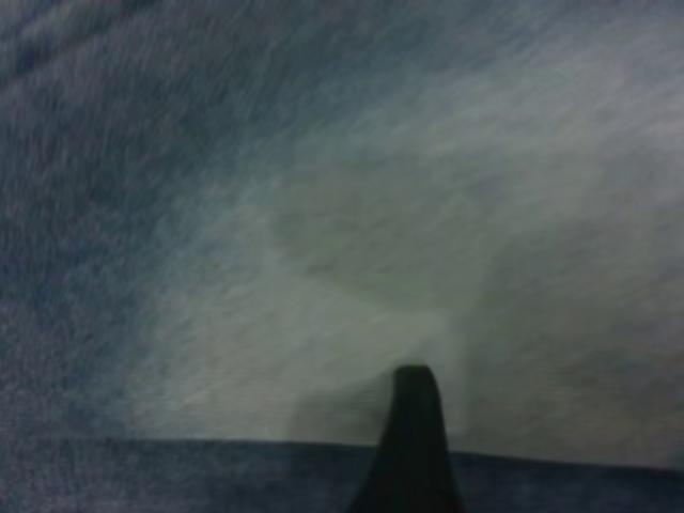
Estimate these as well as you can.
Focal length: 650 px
* **more distant: point (403, 378) or point (428, 462):** point (403, 378)
* **point (450, 410) distance from viewpoint:** 5.0 inches
* **point (403, 378) / point (450, 410) distance:** 0.5 inches
